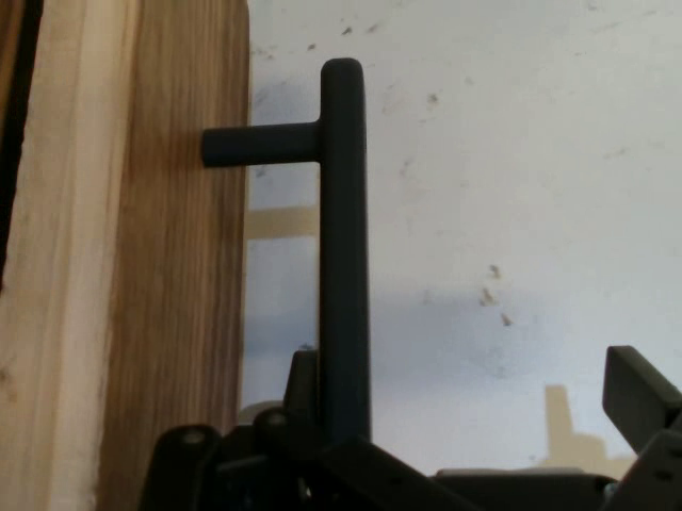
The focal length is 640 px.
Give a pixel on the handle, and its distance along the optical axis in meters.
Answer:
(343, 245), 0.191 meters

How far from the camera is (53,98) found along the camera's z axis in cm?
15.1

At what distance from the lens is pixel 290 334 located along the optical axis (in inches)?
10.54

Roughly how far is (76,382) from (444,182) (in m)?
0.184

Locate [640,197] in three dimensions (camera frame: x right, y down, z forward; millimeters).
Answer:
(120, -23, 261)

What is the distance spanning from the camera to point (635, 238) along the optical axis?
0.256 meters

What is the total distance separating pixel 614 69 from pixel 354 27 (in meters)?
0.118

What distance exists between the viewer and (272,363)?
0.266 metres

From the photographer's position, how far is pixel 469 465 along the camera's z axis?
241 mm

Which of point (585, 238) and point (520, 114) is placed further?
point (520, 114)

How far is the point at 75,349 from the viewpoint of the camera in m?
0.133

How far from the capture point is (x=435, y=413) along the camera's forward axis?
0.816 ft

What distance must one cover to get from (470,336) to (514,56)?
128 millimetres

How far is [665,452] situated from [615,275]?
0.157 meters

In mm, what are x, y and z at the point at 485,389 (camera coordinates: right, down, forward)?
(55, 52, 248)

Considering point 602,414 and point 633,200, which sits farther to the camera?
point 633,200

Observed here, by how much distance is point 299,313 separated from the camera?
0.885 ft

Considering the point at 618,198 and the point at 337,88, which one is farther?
the point at 618,198
